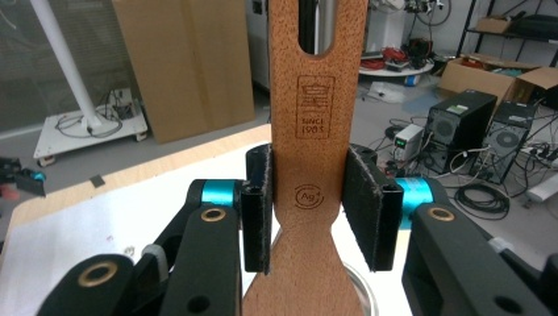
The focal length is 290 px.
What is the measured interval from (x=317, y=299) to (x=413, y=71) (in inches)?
116.32

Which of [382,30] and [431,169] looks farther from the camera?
[382,30]

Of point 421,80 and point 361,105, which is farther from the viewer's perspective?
point 421,80

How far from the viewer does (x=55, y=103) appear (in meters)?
2.198

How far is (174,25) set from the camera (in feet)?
5.387

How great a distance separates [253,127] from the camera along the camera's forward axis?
6.982 ft

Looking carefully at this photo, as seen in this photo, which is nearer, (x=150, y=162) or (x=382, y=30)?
(x=150, y=162)

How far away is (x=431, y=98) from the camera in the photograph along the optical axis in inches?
96.53

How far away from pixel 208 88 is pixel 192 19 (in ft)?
1.418

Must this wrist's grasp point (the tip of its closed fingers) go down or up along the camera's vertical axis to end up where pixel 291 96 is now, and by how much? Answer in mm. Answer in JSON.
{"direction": "up", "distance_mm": 24}

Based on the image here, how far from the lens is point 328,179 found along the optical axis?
0.309ft

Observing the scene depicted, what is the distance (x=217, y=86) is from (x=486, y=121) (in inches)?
63.63

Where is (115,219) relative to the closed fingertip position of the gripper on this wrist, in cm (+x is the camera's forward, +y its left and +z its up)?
(38.5, 29.5, -10.1)

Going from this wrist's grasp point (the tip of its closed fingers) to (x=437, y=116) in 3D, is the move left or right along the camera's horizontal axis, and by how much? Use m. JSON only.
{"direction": "right", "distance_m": 0.811}

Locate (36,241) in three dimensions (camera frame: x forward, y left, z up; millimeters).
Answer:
(463, 396, -137)

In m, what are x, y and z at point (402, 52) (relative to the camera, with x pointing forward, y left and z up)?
(2.697, -1.167, 1.000)

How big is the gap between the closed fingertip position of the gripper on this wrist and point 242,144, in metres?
0.604

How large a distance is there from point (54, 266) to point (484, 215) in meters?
1.578

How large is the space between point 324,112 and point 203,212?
45 mm

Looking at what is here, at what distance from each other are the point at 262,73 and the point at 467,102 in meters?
1.479

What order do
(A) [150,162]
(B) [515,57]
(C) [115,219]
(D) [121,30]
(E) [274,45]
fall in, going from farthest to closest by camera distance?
(B) [515,57], (D) [121,30], (A) [150,162], (C) [115,219], (E) [274,45]

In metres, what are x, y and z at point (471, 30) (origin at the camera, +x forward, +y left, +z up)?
(2.510, -1.707, 1.120)

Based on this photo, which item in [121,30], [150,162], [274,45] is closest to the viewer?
[274,45]

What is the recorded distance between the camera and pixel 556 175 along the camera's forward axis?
1.387 m

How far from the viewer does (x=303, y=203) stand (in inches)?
3.84

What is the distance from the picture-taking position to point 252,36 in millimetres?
2300

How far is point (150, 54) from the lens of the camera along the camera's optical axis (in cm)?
167.0
